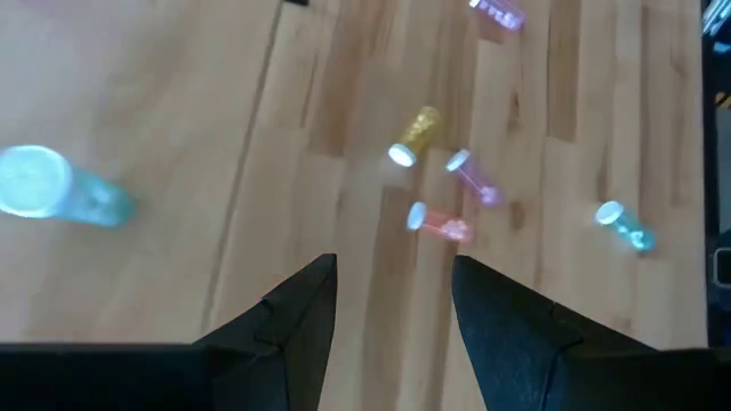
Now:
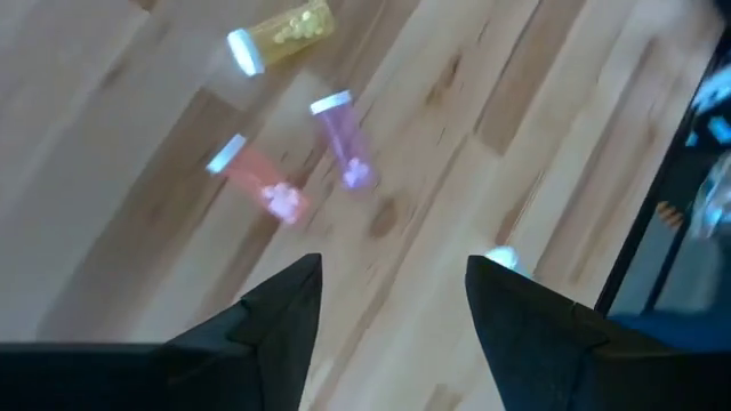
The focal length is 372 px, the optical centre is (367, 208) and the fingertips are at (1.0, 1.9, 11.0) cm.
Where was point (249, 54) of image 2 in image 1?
[406, 154]
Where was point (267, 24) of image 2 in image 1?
[404, 134]
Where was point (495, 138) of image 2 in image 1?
[564, 133]
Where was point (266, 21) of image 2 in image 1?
[404, 132]
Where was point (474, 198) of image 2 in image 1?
[569, 177]
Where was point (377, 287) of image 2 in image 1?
[534, 265]
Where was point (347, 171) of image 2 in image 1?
[484, 196]
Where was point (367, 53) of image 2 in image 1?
[461, 120]
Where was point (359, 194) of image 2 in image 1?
[495, 207]
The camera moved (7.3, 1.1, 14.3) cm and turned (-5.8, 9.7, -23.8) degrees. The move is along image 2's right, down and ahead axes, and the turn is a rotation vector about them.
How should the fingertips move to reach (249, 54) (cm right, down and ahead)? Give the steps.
Same point in image 1: (406, 154)
Lens distortion: small
Without the rotation = (406, 154) rotated by (5.8, -9.7, 23.8) degrees = (371, 124)
Shift in x = 371 - 249 = 122 px
Pixels from centre = 371 - 367 = 4 px
Depth = (focal length * move right - pixels from centre * move ahead) / shift = (372 * 7.3 - 4 * 14.3) / 122 = (2715.6 - 57.2) / 122 = 2658.4 / 122 = 21.8 cm
Right of the camera = (x - centre x) * depth / focal length = (249 - 367) * 21.8 / 372 = -6.9 cm
Down from the camera = (y - centre y) * depth / focal length = (54 - 208) * 21.8 / 372 = -9.0 cm
Offset = (right, down, depth) - fingertips = (-6.9, -9.0, 21.8) - (1.0, 1.9, 11.0) = (-7.9, -10.9, 10.8) cm
If I closed now, would that point be between the fingertips? no
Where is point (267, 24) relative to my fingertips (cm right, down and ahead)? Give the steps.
Same point in image 1: (404, 134)
Lens distortion: small
Without the rotation = (404, 134) rotated by (5.8, -9.7, 23.8) degrees = (378, 105)
Shift in x = 378 - 267 = 111 px
Pixels from centre = 378 - 367 = 11 px
Depth = (focal length * move right - pixels from centre * move ahead) / shift = (372 * 7.3 - 11 * 14.3) / 111 = (2715.6 - 157.3) / 111 = 2558.3 / 111 = 23.0 cm
Right of the camera ≈ -6.3 cm
Down from the camera ≈ -11.5 cm
Offset = (right, down, depth) - fingertips = (-6.3, -11.5, 23.0) - (1.0, 1.9, 11.0) = (-7.3, -13.4, 12.0) cm
If I closed now, would that point be between the fingertips? no
